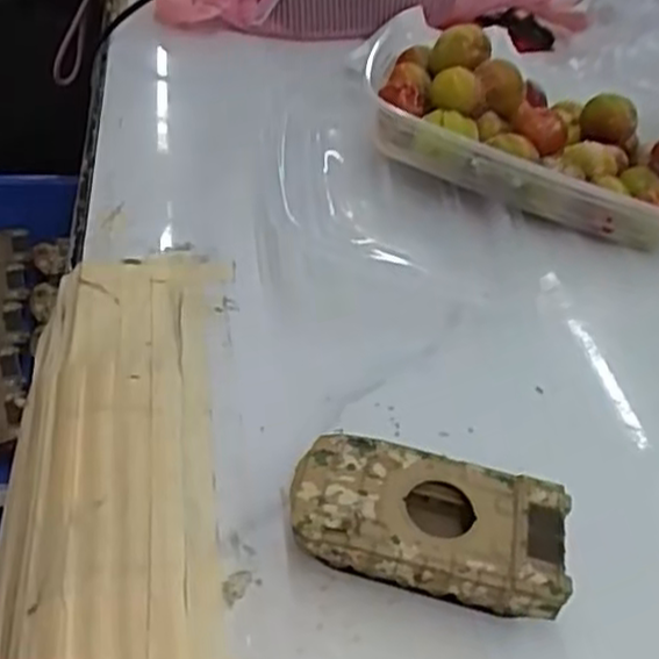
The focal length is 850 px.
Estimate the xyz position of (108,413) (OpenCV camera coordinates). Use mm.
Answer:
(-88, 33, 341)

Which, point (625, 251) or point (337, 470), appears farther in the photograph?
point (625, 251)

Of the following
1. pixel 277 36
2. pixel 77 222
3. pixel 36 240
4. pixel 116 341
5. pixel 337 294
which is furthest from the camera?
pixel 36 240

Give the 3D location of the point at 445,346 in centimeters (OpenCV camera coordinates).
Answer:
(5.5, 0.8, 40.9)

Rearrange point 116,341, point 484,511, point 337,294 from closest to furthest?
point 484,511 < point 116,341 < point 337,294

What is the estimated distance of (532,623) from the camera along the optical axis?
0.303 m

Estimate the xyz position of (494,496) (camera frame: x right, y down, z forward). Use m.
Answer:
(0.060, 0.061, 0.317)

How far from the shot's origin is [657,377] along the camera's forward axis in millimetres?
415

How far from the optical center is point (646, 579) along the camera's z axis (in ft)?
1.075

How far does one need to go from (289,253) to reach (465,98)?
159 millimetres

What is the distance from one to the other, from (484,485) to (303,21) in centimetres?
45.0

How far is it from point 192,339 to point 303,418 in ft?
0.217

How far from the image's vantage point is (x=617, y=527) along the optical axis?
0.343 meters

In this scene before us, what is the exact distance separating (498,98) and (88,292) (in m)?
0.264

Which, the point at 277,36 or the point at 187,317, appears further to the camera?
the point at 277,36

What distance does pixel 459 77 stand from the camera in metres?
0.491

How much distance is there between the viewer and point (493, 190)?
1.622ft

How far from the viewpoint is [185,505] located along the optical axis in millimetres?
324

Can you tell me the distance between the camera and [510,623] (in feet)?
1.000

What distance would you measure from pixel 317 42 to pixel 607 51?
21.9 centimetres

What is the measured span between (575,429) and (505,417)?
0.103 feet

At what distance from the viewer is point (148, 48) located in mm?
629

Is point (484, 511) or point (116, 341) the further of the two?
point (116, 341)
